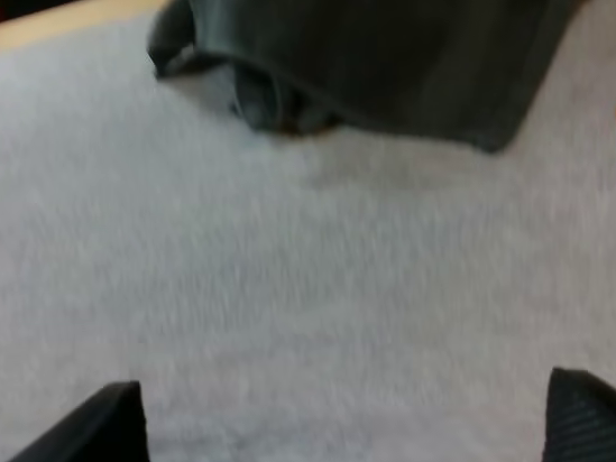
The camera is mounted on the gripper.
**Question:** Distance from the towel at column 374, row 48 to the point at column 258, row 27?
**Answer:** 6.9 cm

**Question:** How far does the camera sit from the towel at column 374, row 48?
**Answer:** 41.2 cm

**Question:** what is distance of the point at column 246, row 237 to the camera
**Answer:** 38.7 cm

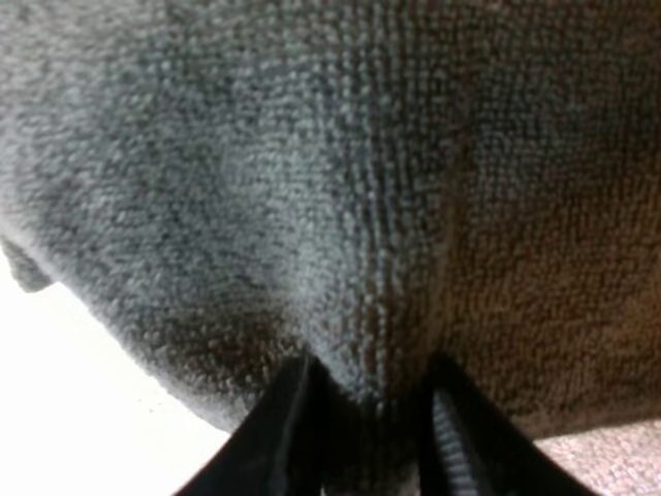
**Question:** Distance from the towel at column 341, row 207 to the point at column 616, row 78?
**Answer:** 5.5 cm

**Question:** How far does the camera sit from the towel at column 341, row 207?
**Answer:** 10.7 cm

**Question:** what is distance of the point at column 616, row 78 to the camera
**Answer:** 11.4 cm

